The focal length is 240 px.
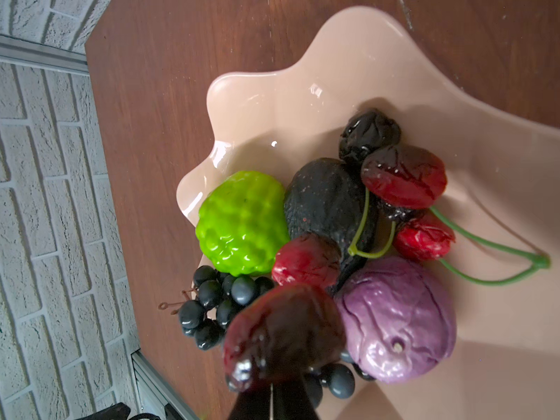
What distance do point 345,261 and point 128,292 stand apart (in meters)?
0.741

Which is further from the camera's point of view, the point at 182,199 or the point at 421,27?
the point at 182,199

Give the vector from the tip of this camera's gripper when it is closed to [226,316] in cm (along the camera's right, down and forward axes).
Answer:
(-3.3, 2.0, 6.7)

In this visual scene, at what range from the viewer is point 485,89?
0.128 metres

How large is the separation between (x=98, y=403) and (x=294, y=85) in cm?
88.5

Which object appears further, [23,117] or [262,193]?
[23,117]

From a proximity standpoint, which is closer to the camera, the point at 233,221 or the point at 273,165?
the point at 233,221

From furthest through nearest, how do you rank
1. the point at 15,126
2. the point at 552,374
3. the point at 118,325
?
the point at 118,325 > the point at 15,126 > the point at 552,374

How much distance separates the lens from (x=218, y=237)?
0.153 metres

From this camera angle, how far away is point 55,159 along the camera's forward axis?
0.535 metres

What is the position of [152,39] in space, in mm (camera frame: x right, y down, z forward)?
(-182, -227, 324)

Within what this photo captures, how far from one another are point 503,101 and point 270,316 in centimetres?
15.4

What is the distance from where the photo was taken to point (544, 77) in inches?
4.54

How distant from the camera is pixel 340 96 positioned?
13.5 centimetres

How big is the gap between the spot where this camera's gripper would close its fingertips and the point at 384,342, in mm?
60

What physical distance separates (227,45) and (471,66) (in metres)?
0.210

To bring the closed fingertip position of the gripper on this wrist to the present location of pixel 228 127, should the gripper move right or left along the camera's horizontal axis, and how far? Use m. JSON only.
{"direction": "left", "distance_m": 0.035}

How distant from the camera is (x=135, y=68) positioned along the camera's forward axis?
371mm

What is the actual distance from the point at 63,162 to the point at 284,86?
0.659 m

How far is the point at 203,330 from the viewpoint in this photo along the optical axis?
168 mm

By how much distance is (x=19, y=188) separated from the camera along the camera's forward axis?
1.610 ft

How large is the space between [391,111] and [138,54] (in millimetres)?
403

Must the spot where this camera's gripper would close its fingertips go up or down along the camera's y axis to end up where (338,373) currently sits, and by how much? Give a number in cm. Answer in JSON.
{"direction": "down", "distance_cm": 5.2}

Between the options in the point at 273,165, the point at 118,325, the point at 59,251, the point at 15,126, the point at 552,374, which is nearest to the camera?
the point at 552,374

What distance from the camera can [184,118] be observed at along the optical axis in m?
0.309

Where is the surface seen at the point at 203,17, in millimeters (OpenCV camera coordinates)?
(-84, -197, 251)

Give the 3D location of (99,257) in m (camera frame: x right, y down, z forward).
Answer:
(-0.479, 0.118, 0.612)
